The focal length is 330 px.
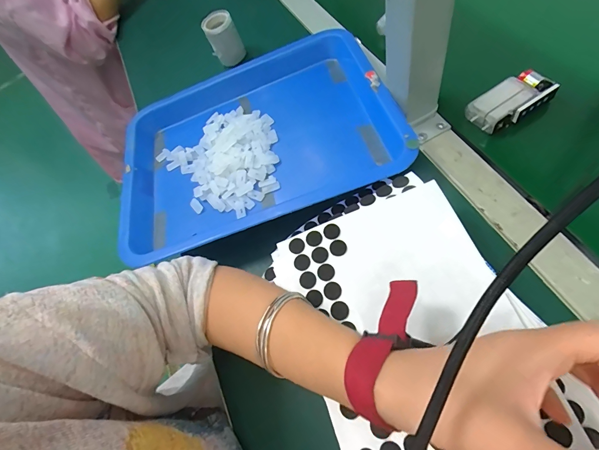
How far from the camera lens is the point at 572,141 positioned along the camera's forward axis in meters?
0.596

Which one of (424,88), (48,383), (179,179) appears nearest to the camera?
(48,383)

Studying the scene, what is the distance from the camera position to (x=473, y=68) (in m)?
0.627

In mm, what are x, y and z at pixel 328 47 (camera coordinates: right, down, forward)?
(39, -239, 438)

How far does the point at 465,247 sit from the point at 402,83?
0.170 metres

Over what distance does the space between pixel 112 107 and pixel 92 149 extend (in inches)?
9.13

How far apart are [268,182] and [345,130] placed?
11.2 centimetres

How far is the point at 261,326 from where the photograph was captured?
0.228 metres

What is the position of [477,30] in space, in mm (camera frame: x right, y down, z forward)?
(315, -344, 577)

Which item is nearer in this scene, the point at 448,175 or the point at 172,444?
the point at 172,444

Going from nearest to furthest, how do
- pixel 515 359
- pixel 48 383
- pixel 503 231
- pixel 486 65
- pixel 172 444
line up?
pixel 515 359, pixel 48 383, pixel 172 444, pixel 503 231, pixel 486 65

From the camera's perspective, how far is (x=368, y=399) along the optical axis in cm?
16.8

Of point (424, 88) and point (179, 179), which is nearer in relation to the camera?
point (424, 88)

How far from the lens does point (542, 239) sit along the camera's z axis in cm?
12.1

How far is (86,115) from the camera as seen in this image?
88.9cm

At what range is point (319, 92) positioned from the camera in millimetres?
433

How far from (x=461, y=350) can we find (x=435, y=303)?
0.415 feet

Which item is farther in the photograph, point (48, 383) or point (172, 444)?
point (172, 444)

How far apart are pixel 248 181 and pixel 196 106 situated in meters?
0.170

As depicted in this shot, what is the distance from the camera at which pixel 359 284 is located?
266mm

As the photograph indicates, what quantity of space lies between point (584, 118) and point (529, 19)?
0.657 feet

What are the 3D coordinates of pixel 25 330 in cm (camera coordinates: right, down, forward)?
(-15.5, 6.0, 18.4)

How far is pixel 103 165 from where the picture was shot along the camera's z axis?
1.128 meters
